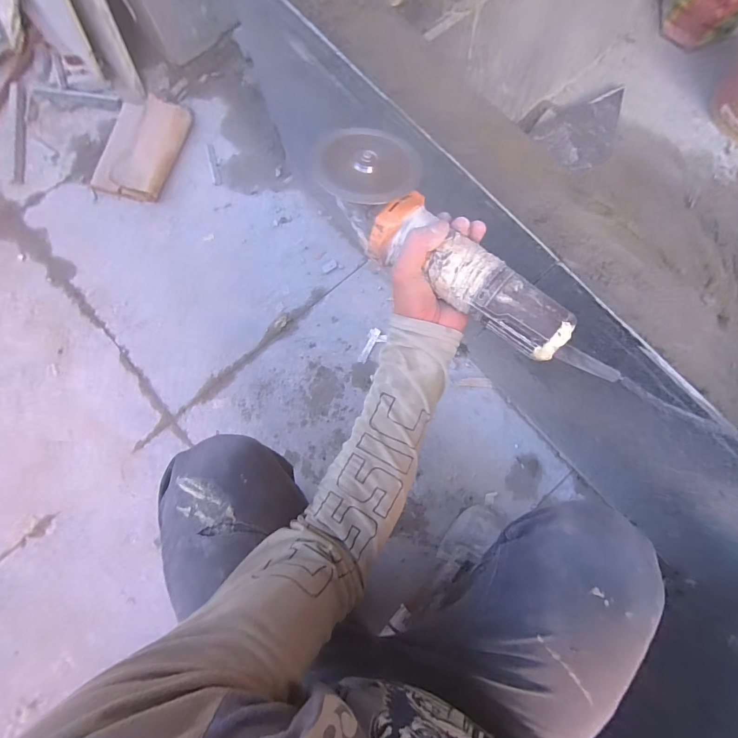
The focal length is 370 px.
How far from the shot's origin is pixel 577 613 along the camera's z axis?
0.995 ft

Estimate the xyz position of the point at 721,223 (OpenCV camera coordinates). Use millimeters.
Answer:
(1015, -418, 1061)

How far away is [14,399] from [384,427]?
85.4 centimetres

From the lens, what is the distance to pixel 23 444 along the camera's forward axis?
0.76 metres

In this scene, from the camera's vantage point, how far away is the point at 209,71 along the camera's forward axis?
90.2 centimetres

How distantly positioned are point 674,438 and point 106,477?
94.9cm

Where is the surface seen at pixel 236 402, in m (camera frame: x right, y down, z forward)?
(-0.271, 0.069, 0.757)

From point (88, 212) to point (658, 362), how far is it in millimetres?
1080

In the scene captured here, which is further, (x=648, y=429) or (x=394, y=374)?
(x=648, y=429)

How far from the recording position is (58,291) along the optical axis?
0.80 metres

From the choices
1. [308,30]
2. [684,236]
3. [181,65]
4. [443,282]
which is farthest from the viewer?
[684,236]

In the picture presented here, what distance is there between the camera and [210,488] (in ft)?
1.07

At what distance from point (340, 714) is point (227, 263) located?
31.09 inches

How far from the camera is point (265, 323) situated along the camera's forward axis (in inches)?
31.07

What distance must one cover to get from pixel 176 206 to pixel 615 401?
36.56 inches

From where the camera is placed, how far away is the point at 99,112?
87.7cm

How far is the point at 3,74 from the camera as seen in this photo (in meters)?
0.88

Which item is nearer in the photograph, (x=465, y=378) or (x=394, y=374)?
(x=394, y=374)

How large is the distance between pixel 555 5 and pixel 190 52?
82.9 centimetres

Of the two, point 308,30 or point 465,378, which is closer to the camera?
point 308,30

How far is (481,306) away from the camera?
0.34m

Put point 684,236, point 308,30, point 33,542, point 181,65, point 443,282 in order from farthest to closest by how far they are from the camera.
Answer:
point 684,236, point 181,65, point 33,542, point 308,30, point 443,282

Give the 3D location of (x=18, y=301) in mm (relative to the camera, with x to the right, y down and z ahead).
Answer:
(-752, -144, 791)
